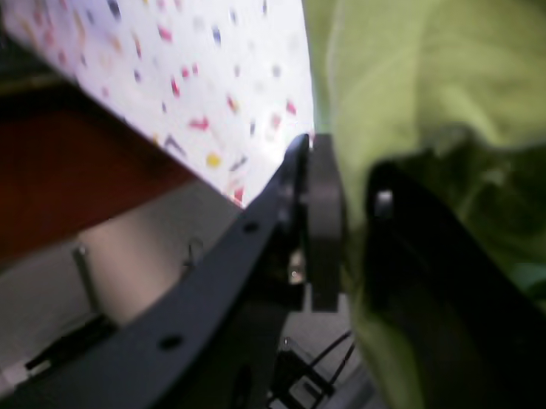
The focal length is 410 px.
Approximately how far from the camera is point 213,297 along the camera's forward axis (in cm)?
6.9

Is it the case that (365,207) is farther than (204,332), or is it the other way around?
(365,207)

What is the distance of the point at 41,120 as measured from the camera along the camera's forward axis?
85.6cm

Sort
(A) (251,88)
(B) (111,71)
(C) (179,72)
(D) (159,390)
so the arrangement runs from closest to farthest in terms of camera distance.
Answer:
(D) (159,390), (A) (251,88), (C) (179,72), (B) (111,71)

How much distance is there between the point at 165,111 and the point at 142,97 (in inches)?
1.06

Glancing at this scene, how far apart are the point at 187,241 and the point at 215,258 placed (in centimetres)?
207.3

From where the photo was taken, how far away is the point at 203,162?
0.916ft

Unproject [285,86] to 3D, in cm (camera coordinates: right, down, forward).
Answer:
(0.7, -6.2, 21.4)

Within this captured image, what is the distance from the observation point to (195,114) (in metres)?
0.280

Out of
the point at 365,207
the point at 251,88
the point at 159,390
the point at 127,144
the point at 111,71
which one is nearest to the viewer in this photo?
the point at 159,390

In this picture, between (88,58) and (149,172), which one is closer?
(88,58)

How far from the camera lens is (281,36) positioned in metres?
0.201

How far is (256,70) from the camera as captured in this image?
223 mm

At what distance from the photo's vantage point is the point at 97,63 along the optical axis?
0.338m

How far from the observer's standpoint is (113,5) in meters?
0.298

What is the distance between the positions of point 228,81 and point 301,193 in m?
0.167

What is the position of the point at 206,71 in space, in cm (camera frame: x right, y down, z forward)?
(-3.8, -8.0, 25.4)

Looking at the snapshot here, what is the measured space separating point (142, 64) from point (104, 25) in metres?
0.047

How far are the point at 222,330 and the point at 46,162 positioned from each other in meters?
0.844

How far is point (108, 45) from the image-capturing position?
0.324 meters

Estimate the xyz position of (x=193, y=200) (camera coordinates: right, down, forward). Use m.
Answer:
(-0.335, -0.018, 1.874)

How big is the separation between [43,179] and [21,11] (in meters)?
0.440
